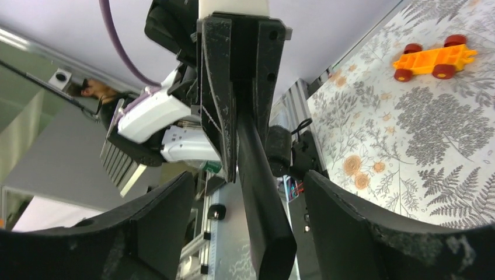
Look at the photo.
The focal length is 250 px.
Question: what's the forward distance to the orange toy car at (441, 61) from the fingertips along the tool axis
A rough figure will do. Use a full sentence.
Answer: The approach depth from the fingertips to the orange toy car at (441, 61) is about 26cm.

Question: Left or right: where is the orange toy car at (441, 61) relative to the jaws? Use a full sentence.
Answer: To center on the orange toy car at (441, 61), the arm must translate right.

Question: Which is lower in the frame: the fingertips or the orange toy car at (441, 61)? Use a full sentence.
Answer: The fingertips are lower in the frame.

